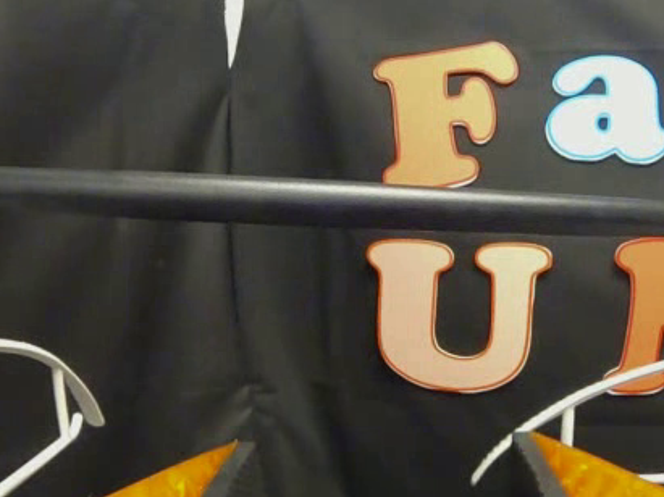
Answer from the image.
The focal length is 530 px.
Which one is more in the foreground, the surface at (553, 99) or the black metal rail located at (349, 199)?

the black metal rail located at (349, 199)

The surface at (273, 449) or the surface at (650, 196), farther from camera?

the surface at (273, 449)

Camera distance of the surface at (491, 150)? Give it in centimetres.

96.8 cm

Can you tell how far the surface at (346, 4) is from the camera? Give it in centimetres.

116.6 cm

Distance from camera to the surface at (157, 350): does it exceed 72 cm? Yes or no?

yes

What's the depth to the surface at (396, 338)? Give it in centimetres.

103.1 cm

